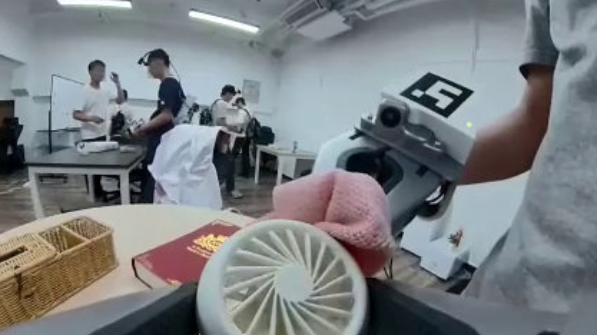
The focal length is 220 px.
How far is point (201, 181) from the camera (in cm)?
105.4
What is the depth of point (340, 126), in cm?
354.4
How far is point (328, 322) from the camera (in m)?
0.066
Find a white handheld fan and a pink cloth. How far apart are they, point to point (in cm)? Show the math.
White handheld fan: pixel (282, 294), depth ≈ 7.0 cm
Pink cloth: pixel (342, 202), depth ≈ 9.5 cm
Gap in the image plane ≈ 4.0 cm
Depth gap = 9.5 - 7.0 = 2.5 cm
Distance = √(gap in the image plane² + depth gap²) = √(4.0² + 2.5²) = 4.7 cm
